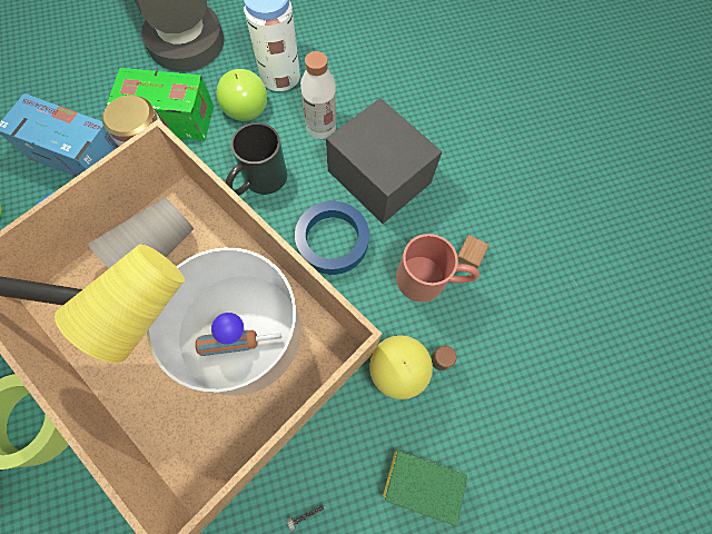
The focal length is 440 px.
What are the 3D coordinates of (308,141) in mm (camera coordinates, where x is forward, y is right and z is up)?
(708, -76, 201)

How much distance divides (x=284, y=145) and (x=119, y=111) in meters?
0.234

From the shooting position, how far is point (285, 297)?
0.611 meters

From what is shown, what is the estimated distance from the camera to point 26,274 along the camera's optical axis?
577 mm

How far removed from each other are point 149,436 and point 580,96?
0.842m

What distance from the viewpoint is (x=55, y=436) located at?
0.512 m

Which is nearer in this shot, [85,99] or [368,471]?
[368,471]

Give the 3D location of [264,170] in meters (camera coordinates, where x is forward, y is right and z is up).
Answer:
(0.614, -0.128, 0.134)

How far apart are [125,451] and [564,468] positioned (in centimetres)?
53.2

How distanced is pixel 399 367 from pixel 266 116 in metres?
0.464

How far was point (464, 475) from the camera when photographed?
517 mm

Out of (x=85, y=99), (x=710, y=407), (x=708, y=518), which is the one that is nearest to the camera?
(x=708, y=518)

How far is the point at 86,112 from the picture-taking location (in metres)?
0.716

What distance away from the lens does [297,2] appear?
0.812 metres

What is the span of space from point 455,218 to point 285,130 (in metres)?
0.308

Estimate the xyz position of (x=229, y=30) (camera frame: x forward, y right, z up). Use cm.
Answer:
(78.4, -22.5, 42.1)

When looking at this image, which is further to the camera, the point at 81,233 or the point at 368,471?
the point at 81,233

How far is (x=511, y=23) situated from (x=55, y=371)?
2.967 ft

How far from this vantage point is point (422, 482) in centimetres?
51.3

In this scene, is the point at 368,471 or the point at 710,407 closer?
the point at 368,471

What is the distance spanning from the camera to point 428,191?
682mm

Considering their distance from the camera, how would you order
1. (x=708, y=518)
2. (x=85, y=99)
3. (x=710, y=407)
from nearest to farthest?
(x=708, y=518)
(x=710, y=407)
(x=85, y=99)

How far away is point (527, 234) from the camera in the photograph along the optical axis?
2.172 feet
